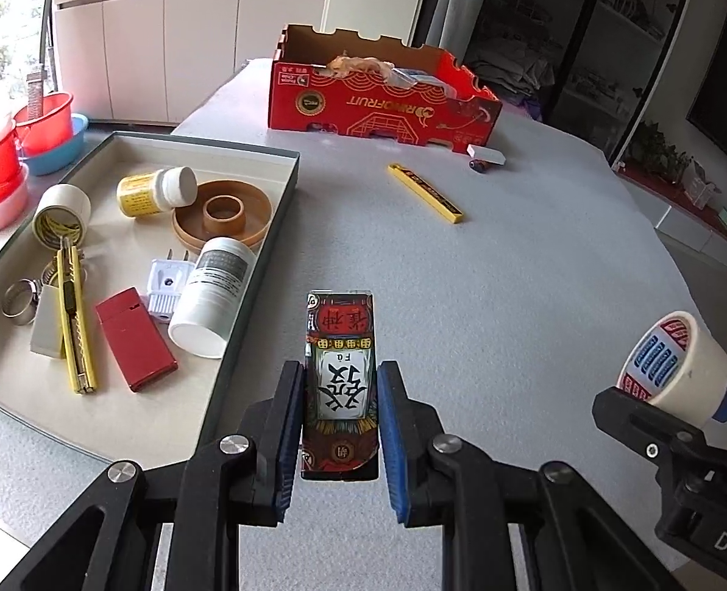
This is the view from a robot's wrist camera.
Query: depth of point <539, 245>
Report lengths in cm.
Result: 37.1
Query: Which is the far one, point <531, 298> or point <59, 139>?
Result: point <59, 139>
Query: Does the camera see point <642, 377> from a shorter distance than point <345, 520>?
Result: Yes
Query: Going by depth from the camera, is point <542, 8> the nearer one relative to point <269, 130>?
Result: No
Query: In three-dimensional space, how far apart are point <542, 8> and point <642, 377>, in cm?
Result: 154.7
